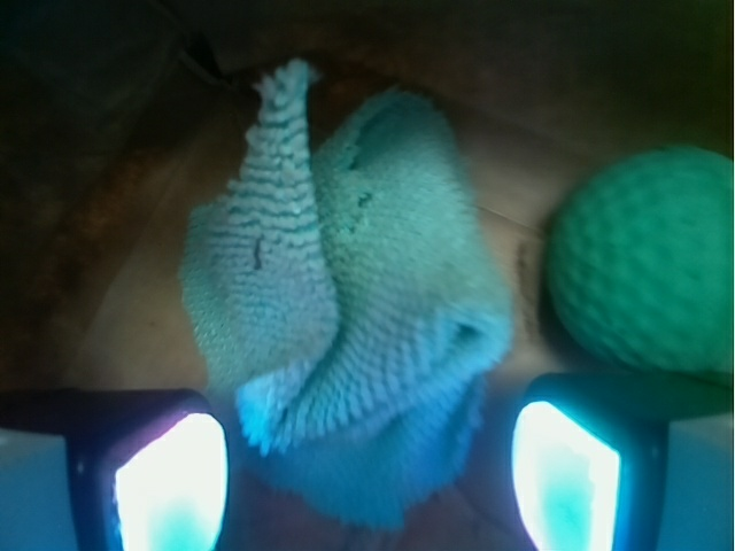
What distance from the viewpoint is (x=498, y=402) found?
81mm

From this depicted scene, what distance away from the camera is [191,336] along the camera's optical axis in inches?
3.56

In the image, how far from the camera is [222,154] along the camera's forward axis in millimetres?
96

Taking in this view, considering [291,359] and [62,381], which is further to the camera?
[62,381]

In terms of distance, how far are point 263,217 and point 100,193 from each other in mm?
68

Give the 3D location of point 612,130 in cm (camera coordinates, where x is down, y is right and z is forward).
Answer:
(-3.3, 5.7, 7.7)

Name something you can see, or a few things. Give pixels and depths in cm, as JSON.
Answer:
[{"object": "green textured ball", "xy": [643, 258], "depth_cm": 5.6}, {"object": "blue cloth", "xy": [350, 299], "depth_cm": 6.0}]

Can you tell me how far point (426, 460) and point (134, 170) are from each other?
0.320 feet

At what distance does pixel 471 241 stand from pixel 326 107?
5.6cm

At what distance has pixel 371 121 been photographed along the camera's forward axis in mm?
73

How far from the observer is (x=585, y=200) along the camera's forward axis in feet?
0.218

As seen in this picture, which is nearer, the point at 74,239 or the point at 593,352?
the point at 593,352

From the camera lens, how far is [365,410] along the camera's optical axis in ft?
0.203

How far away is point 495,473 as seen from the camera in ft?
0.259

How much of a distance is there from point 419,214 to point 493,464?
0.056 metres

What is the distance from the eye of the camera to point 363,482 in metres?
0.074

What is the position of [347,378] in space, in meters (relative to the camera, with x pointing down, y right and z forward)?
(0.016, 0.000, 0.061)
